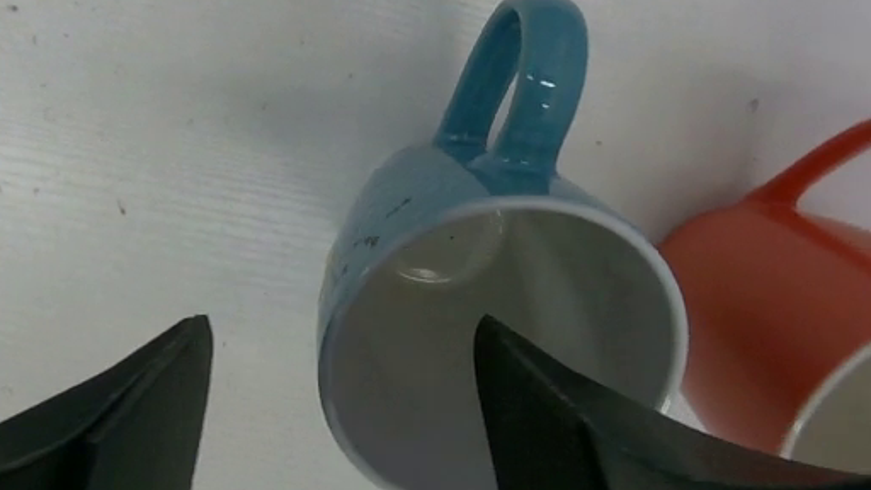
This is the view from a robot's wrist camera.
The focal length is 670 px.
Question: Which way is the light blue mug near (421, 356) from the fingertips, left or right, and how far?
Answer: Right 2.4 cm

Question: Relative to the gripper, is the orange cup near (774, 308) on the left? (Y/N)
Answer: N

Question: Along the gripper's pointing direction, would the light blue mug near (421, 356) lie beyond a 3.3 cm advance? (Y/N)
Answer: N

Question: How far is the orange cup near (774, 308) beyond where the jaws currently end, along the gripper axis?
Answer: 2.0 cm

